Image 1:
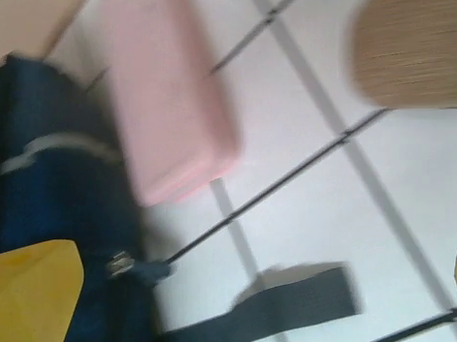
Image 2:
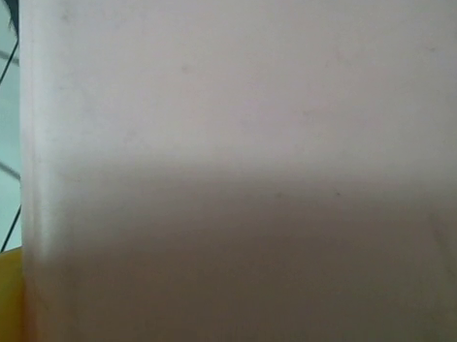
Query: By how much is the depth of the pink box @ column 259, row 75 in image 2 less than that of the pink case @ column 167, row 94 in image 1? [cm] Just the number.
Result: 21.3
